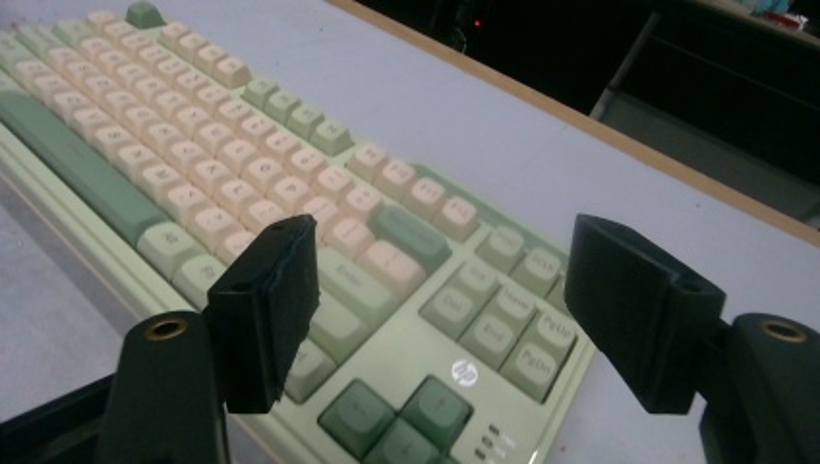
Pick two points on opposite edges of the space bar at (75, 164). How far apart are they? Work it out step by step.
Physical size ≈ 1.9 cm
Endpoints: (64, 178), (92, 147)
Apparent size = sqrt((92 - 64)^2 + (178 - 147)^2) = 42 px
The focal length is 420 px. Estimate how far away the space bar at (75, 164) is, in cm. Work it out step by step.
Distance from the camera = focal length * physical size / apparent size = 420 * 1.9 / 42 = 19.0 cm
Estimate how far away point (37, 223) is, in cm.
18.8
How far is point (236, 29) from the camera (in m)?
0.390
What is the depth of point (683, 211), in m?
0.337
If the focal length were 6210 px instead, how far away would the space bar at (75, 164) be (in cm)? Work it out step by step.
Distance from the camera = focal length * physical size / apparent size = 6210 * 1.9 / 42 = 280.9 cm
